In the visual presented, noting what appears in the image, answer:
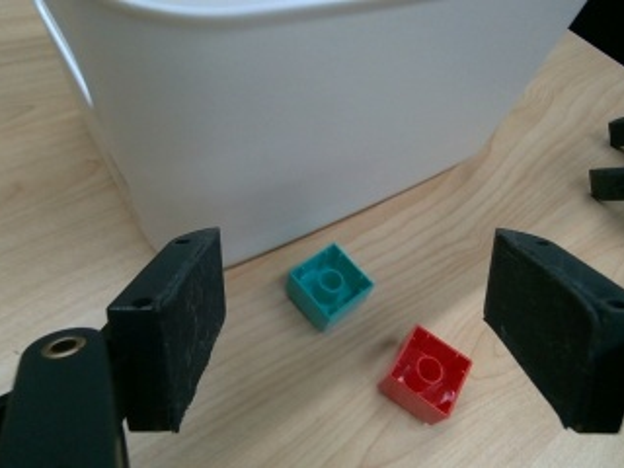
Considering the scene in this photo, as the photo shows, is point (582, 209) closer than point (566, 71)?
Yes

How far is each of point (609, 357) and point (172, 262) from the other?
7.9 cm

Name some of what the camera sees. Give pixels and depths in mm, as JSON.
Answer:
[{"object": "white bin", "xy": [311, 108], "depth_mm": 148}, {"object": "teal brick", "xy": [330, 287], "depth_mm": 220}, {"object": "red brick", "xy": [426, 373], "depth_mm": 205}]

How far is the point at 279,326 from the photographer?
217 millimetres

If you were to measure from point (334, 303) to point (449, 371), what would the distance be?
0.212 ft

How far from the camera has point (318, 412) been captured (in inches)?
7.76

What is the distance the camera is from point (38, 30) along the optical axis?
313 mm

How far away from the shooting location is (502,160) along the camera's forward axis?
0.324 meters

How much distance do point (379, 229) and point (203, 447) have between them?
0.507 ft

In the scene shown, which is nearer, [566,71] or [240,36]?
[240,36]

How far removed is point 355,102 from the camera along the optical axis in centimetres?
16.0

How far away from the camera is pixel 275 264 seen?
0.237 meters

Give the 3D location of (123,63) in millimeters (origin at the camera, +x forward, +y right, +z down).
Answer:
(112, -50, -46)

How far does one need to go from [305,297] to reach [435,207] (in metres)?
0.124

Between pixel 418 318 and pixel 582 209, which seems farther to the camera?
pixel 582 209

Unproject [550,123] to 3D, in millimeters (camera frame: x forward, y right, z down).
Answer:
(364, 207, -96)

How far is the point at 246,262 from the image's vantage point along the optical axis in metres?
0.234

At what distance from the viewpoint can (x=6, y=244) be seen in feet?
0.706
